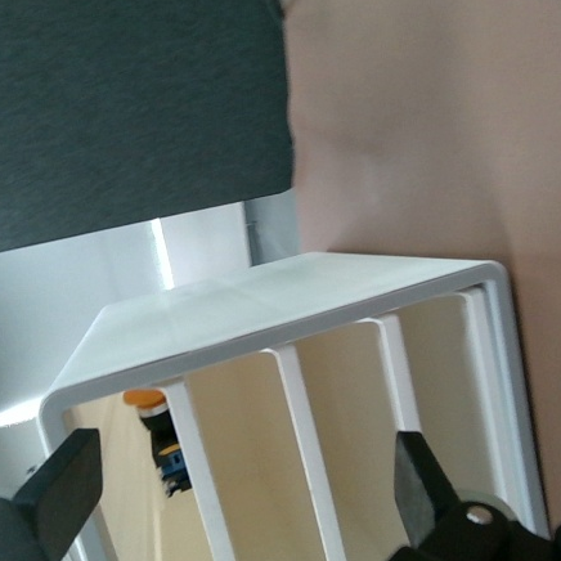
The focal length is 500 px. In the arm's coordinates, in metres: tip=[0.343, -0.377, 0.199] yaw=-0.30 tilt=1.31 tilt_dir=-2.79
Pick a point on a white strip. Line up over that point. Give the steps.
White strip: at (285, 354)
Going straight down, the gripper lands: right of the picture
Gap right in the picture: about -0.092 m
Gap up in the picture: about -0.071 m
Picture right, in the arm's axes = (cos(yaw), sin(yaw)) = (cos(-0.30), sin(-0.30)) = (0.955, -0.296)
Picture up, in the arm's axes = (-sin(yaw), cos(yaw)) = (0.296, 0.955)
Move = gap right * picture right + gap up * picture up = -0.092 * (0.955, -0.296) + (-0.071) * (0.296, 0.955) = (-0.109, -0.041) m
Goal = tip + move = (0.343, -0.377) + (-0.109, -0.041) = (0.234, -0.418) m
Length of the move = sqrt((-0.109)^2 + (-0.041)^2) = 0.116 m
Lined up before the move (within 0.02 m)? 0.116 >= 0.02, so no
